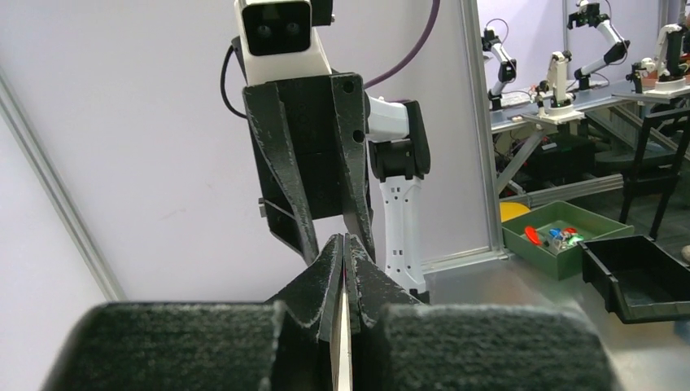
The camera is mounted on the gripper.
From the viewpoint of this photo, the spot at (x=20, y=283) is 0.715 m away.
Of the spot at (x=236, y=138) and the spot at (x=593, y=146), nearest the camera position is the spot at (x=236, y=138).
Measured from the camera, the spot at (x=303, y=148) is 0.242 m away.
